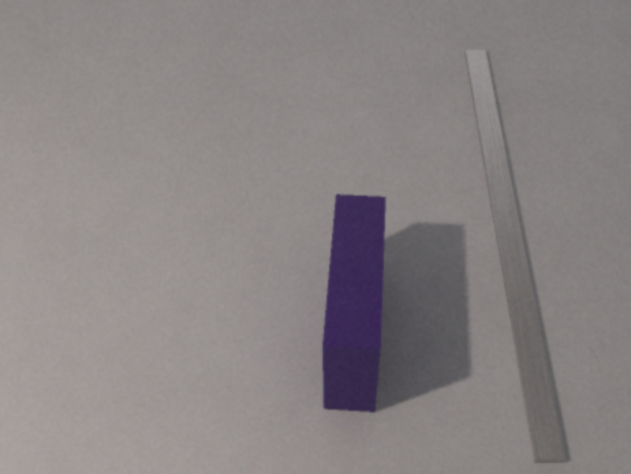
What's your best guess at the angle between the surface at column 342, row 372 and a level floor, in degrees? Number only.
90
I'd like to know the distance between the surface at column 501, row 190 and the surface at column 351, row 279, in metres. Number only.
0.15
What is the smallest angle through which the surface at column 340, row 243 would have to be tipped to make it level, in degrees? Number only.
0
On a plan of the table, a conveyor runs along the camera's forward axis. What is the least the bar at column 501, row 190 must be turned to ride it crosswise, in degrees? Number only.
89
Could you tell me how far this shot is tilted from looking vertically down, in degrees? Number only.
40
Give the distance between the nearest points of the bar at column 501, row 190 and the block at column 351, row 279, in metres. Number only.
0.06
